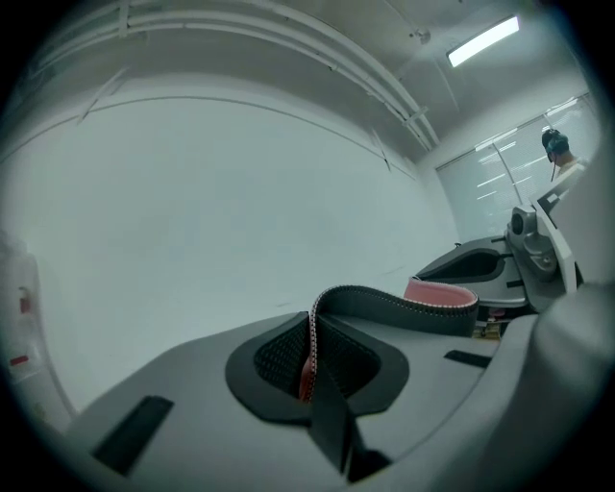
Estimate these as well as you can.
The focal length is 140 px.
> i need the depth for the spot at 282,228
Depth: 553 mm.
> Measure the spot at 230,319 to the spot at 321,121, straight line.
Close to 1334 mm.
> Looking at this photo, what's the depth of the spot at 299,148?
Around 719 mm.
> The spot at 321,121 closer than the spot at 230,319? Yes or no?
no
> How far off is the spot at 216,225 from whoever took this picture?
Close to 434 mm.
